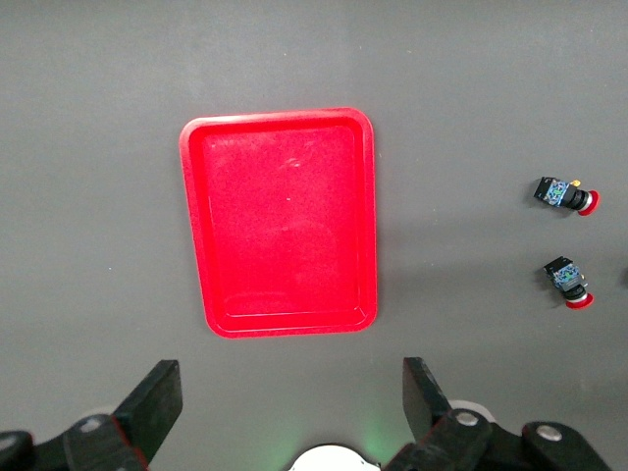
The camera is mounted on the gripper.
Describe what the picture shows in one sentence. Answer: An empty red tray sits on a gray surface with two small black parts with red ends to its right and black gripper fingers at the bottom edge.
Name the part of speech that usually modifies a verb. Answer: An adverb
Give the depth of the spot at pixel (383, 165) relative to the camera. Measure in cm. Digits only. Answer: 55.1
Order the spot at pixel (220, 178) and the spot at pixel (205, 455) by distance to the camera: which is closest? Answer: spot at pixel (220, 178)
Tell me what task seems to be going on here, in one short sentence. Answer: The robot seems to be about to pick up the small parts and place them in the tray.
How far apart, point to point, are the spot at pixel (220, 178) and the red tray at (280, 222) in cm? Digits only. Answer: 10.8
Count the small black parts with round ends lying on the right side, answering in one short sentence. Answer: There are two of them.
